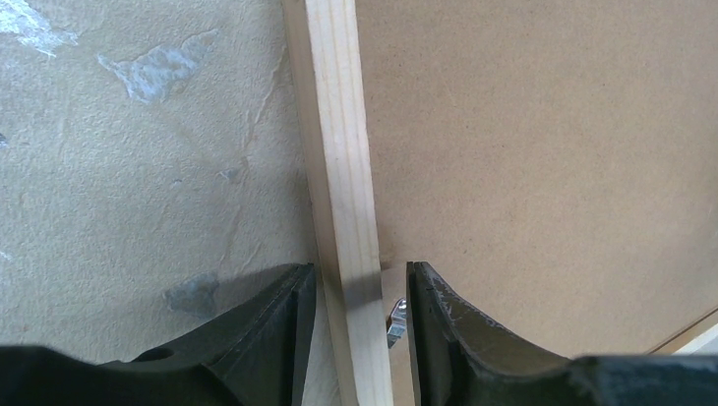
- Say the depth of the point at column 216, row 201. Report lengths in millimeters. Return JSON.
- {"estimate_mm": 135}
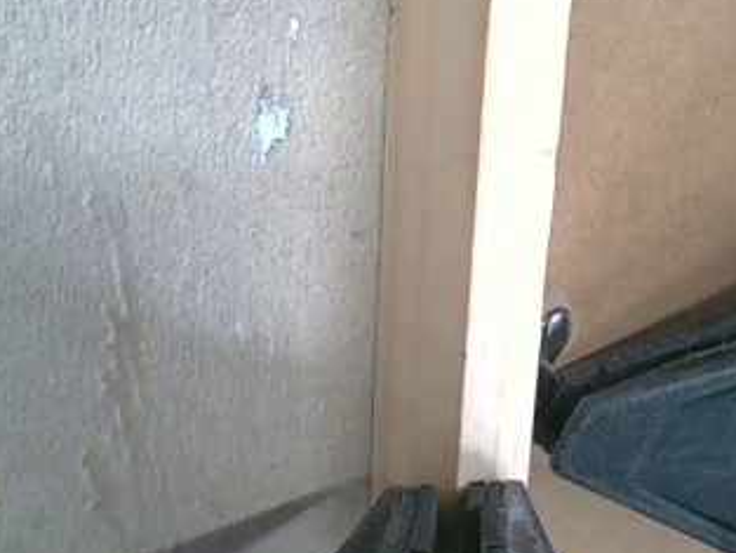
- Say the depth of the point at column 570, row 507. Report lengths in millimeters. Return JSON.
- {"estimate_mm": 182}
